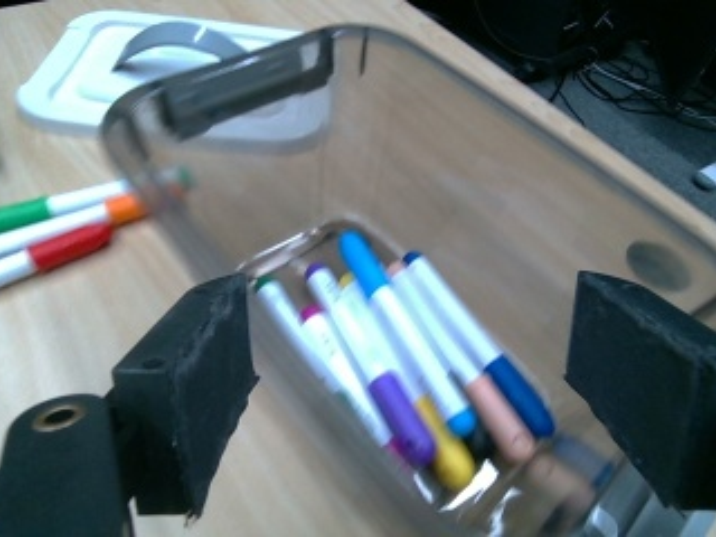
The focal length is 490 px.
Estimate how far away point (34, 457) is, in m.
0.05
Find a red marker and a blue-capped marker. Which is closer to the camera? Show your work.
Red marker: pixel (77, 242), depth ≈ 29.6 cm
Blue-capped marker: pixel (424, 363), depth ≈ 26.0 cm
Compare the depths: 26.0 < 29.6
Closer to the camera: blue-capped marker
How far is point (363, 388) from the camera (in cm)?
25.5
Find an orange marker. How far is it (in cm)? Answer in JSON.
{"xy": [119, 209], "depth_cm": 31.5}
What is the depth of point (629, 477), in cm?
13.5
